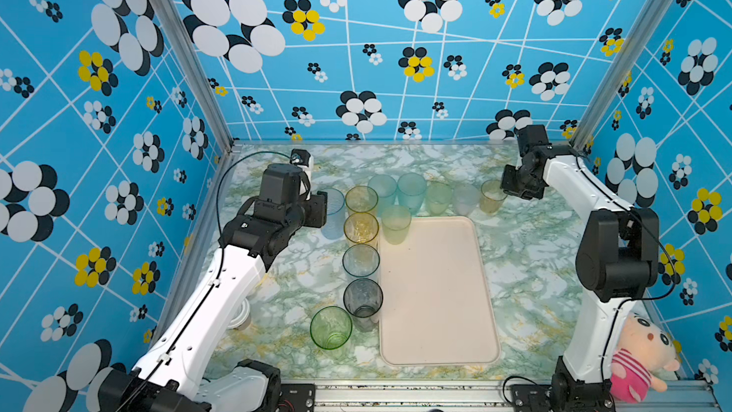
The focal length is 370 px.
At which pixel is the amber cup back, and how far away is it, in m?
(367, 199), 0.974 m
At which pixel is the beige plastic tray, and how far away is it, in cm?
(422, 305), 87.9 cm
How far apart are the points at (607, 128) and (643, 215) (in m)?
0.68
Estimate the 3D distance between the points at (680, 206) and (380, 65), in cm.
82.2
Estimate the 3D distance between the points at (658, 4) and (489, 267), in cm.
75.3
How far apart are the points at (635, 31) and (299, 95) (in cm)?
93.8
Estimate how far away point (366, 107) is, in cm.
116.7
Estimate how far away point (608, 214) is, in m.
0.54
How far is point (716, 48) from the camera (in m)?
0.76
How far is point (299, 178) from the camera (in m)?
0.60
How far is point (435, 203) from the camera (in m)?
1.04
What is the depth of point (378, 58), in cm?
104.0
